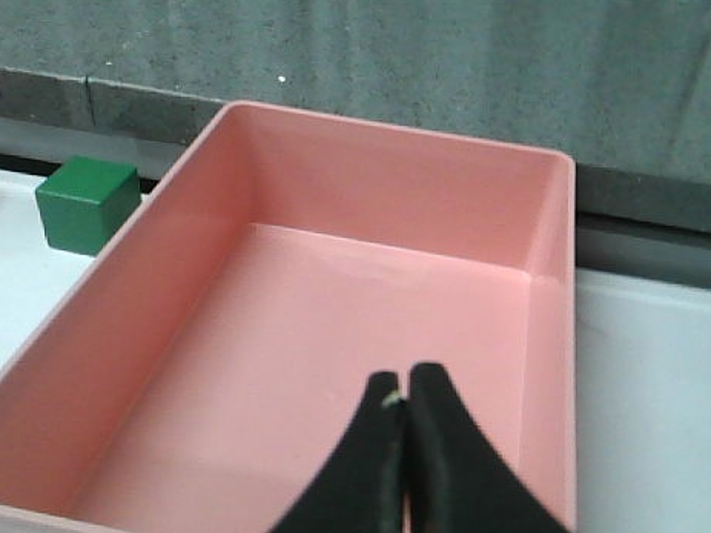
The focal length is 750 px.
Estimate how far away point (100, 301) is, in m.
0.373
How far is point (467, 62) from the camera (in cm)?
61.3
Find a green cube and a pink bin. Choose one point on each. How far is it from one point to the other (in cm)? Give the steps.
Green cube: at (88, 198), depth ~ 49.7 cm
Pink bin: at (309, 252), depth ~ 53.5 cm
Gap in the image plane ~ 14.4 cm
Depth gap = 53.5 - 49.7 = 3.8 cm
Distance = sqrt(gap in the image plane**2 + depth gap**2) = sqrt(14.4**2 + 3.8**2) = 14.9 cm
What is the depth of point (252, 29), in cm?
62.6
